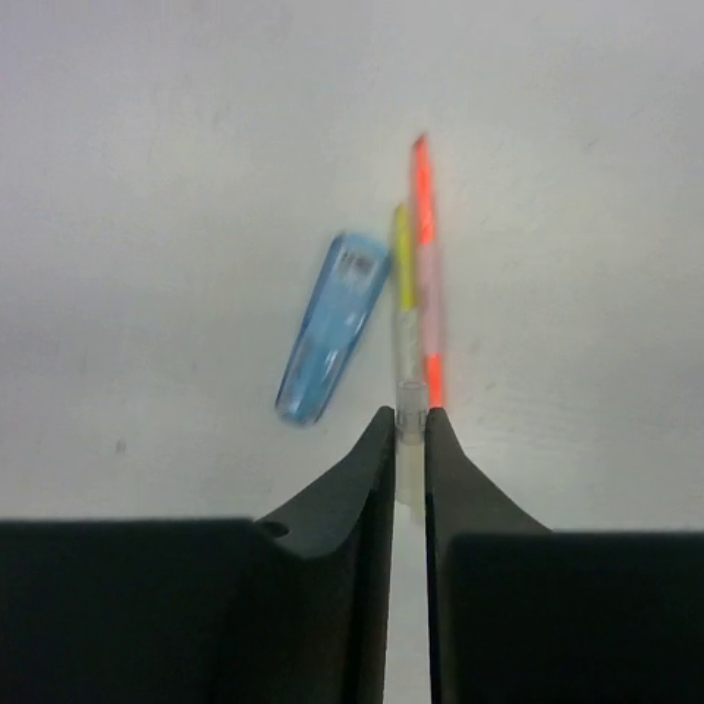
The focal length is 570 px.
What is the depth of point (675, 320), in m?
0.28
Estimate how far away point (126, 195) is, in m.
0.23
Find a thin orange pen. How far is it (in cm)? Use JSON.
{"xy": [427, 250], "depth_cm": 25.0}
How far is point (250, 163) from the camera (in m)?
0.24
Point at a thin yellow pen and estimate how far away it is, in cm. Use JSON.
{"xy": [402, 270], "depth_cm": 25.1}
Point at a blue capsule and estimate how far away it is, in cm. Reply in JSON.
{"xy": [330, 327], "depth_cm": 24.0}
